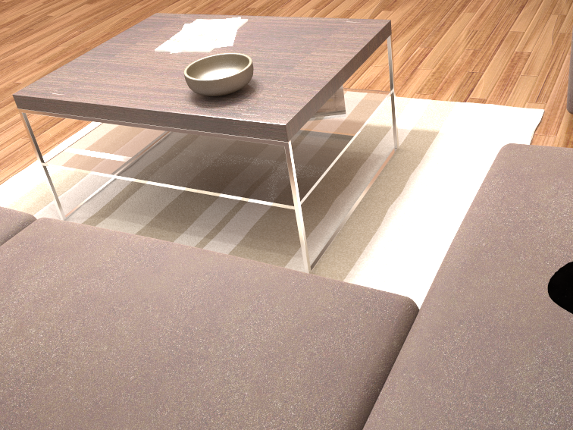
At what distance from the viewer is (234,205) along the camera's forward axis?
2.60 meters

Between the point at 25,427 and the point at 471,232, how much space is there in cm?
89

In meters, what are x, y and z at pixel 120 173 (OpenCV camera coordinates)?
(-0.59, -0.15, 2.39)

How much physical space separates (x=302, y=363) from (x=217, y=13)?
4.00 m

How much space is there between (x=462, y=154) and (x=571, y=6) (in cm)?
182

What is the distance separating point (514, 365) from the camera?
105 centimetres

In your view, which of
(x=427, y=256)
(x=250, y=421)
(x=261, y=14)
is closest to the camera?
(x=250, y=421)

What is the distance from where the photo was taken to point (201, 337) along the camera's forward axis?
120cm

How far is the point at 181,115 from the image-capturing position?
205cm

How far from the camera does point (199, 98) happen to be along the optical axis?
83.5 inches

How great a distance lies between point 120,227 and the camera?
2585mm

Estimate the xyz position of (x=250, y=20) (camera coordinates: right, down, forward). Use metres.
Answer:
(-0.15, -0.79, 2.69)

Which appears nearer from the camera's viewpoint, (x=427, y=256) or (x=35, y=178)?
(x=427, y=256)

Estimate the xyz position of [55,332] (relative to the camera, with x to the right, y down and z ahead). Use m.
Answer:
(-0.43, 0.22, 1.26)

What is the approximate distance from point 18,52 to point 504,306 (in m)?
4.30

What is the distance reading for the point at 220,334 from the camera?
1206mm

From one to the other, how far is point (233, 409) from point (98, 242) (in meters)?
0.62

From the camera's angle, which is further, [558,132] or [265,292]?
[558,132]

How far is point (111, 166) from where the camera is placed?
2.45 m

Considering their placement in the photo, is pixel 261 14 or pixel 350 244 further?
pixel 261 14

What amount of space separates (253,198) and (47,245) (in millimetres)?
741

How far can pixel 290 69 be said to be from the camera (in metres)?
2.21

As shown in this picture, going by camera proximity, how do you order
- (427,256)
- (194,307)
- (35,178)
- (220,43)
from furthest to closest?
(35,178) > (220,43) > (427,256) > (194,307)
